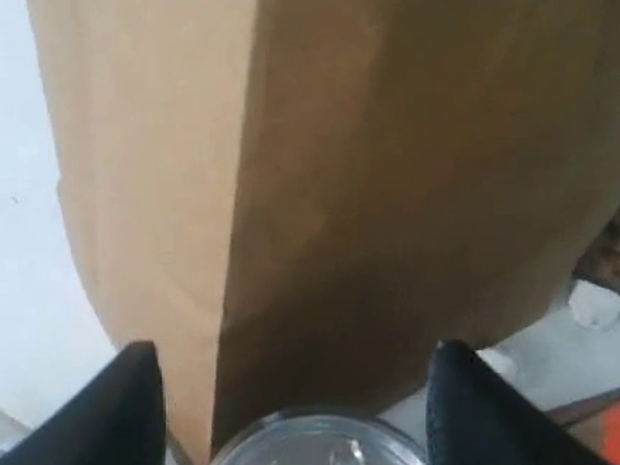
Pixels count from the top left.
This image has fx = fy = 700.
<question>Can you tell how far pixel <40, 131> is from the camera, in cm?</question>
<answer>I'd estimate 43.5cm.</answer>
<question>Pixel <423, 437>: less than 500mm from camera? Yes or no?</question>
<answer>yes</answer>
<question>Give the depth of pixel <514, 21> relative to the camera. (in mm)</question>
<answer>150mm.</answer>
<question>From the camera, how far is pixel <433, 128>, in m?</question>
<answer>0.165m from the camera.</answer>
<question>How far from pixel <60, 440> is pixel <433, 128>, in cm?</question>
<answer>approx 11.1cm</answer>
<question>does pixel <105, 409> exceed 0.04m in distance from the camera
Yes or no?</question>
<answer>yes</answer>
